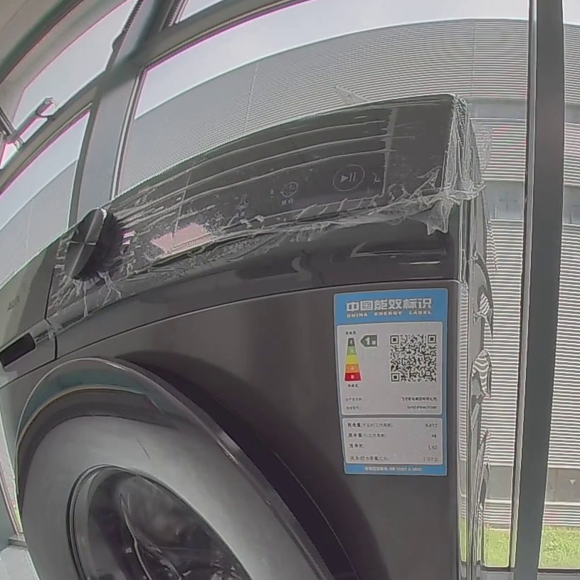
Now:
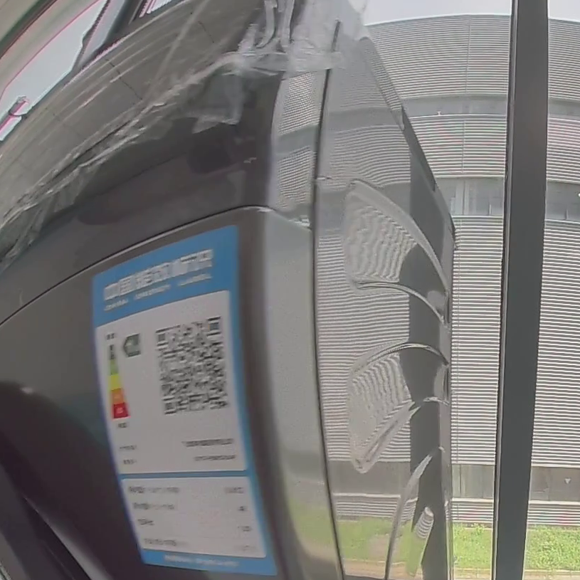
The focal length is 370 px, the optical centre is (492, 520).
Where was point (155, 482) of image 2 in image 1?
[372, 420]
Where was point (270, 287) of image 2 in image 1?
[461, 323]
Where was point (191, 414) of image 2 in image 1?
[410, 382]
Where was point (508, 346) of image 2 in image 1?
[529, 349]
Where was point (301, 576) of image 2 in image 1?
[458, 477]
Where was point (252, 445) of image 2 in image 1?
[447, 401]
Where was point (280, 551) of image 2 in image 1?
[451, 461]
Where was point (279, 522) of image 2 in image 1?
[453, 444]
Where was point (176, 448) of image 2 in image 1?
[394, 401]
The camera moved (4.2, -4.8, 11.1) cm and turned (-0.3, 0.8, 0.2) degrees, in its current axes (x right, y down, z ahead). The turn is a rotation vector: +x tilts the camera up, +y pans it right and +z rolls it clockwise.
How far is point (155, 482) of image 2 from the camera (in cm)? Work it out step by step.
In image 1: (372, 420)
Lens distortion: too large to triangulate
Depth by eye ~ 10.1 cm
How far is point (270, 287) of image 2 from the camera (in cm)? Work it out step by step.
In image 1: (461, 323)
Lens distortion: too large to triangulate
Depth by eye ~ 8.4 cm
